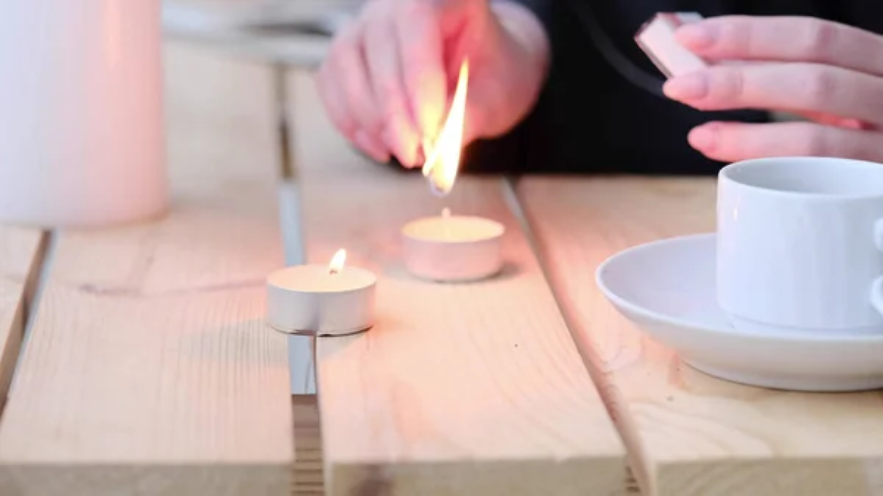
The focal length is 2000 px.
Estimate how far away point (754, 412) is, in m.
0.65
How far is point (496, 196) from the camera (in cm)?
92.9
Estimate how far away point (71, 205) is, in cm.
85.3
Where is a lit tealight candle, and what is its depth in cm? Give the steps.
Location: (321, 299)
Edge pixels: (267, 302), (373, 296)
Apparent size = sqrt((373 - 267)^2 + (302 - 296)^2) = 106 px
Real size: about 3.8 cm
Distance from the camera = focal length * real size / apparent size = 2000 * 3.8 / 106 = 71.7 cm
